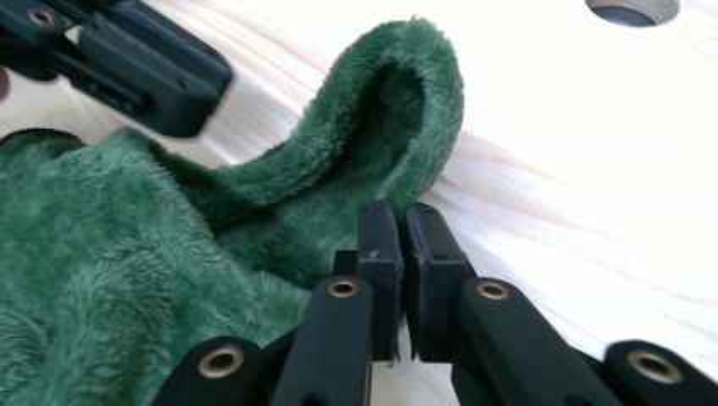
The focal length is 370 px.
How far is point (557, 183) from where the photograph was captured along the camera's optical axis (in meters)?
0.162

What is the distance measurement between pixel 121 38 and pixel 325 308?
0.372 ft

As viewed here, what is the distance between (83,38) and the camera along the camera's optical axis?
0.359 feet

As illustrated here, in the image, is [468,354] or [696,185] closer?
[468,354]

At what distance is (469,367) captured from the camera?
0.066 metres

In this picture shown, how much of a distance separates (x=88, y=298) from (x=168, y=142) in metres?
0.134

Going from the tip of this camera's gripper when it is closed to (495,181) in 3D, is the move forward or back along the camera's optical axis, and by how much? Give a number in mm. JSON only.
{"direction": "forward", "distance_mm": 54}

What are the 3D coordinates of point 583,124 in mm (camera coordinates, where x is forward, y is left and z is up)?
(177, -109, 38)

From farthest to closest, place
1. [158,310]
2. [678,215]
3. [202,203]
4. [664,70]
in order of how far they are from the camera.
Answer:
1. [664,70]
2. [678,215]
3. [202,203]
4. [158,310]

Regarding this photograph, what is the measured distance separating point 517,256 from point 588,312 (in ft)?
0.102

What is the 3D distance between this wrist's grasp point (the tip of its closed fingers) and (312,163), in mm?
31

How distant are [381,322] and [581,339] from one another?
0.097 m

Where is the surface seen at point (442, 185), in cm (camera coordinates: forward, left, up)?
(16.8, -3.8, 0.8)

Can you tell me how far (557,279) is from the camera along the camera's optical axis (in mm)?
142

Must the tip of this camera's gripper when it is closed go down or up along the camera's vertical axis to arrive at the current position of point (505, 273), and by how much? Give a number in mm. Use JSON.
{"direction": "down", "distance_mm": 21}

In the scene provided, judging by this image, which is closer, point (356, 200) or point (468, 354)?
point (468, 354)

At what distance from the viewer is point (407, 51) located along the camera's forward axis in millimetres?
92

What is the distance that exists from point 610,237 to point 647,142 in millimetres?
56

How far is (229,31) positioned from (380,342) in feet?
0.786

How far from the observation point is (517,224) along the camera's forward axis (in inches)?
6.10

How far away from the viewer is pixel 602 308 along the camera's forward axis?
13.5cm

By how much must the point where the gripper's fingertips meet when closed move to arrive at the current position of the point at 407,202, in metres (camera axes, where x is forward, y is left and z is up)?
(-0.014, -0.004, 0.007)

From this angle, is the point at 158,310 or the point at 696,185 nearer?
the point at 158,310

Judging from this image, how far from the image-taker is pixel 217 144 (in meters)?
0.195

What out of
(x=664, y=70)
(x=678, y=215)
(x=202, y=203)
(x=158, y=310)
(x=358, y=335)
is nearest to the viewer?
(x=358, y=335)

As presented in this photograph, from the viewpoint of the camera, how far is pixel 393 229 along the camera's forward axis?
8.6 centimetres

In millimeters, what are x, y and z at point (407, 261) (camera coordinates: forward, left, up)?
(86, -11, -14)
